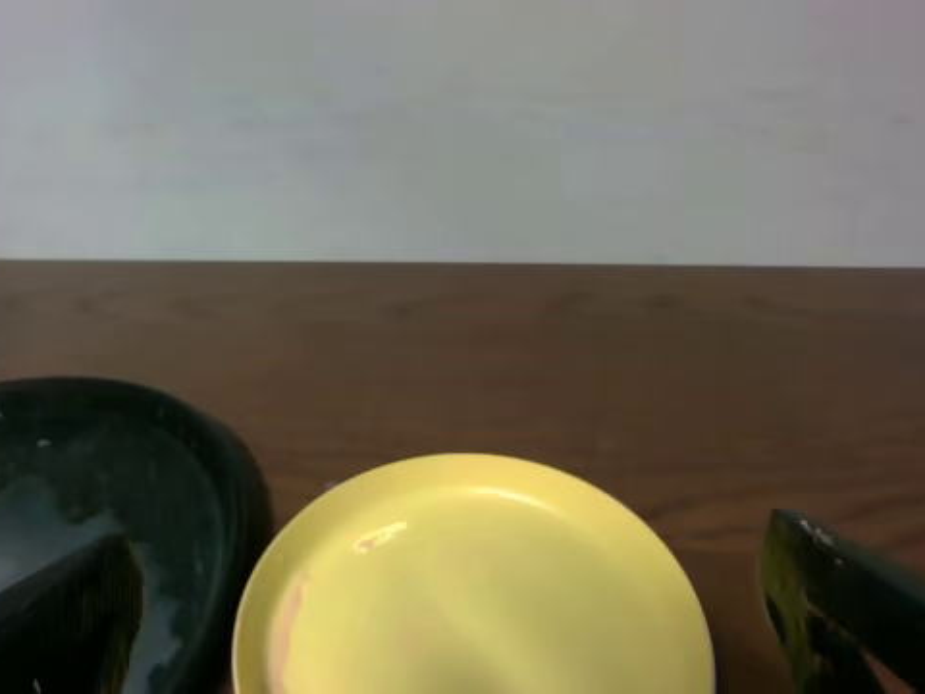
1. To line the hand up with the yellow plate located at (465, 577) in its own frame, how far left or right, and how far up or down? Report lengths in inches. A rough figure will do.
1 inch right; 6 inches down
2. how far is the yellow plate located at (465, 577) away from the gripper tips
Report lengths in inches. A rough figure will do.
Approx. 8 inches
